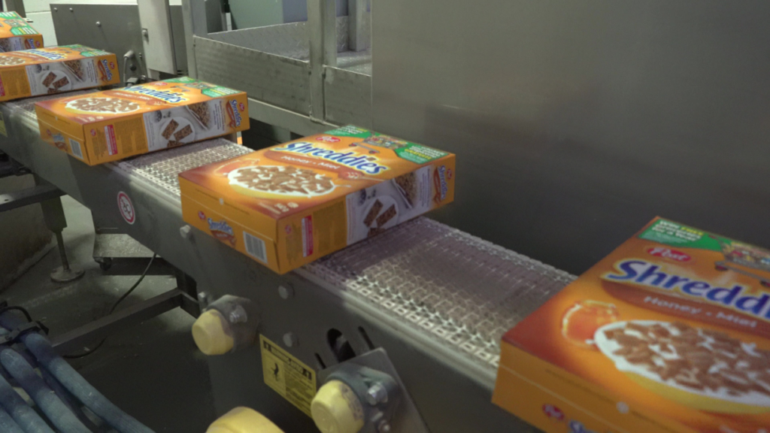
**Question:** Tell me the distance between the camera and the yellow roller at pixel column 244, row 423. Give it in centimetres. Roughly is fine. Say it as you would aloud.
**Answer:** Eighty-four centimetres

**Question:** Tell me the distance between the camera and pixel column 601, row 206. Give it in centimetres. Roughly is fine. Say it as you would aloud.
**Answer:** Ninety-eight centimetres

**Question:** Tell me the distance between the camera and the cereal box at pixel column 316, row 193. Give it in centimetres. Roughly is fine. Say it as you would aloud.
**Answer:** Eighty-seven centimetres

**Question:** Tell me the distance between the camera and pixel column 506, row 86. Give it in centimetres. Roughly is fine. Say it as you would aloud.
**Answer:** One hundred three centimetres

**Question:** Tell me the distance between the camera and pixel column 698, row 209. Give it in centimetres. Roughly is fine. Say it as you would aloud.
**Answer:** Ninety centimetres

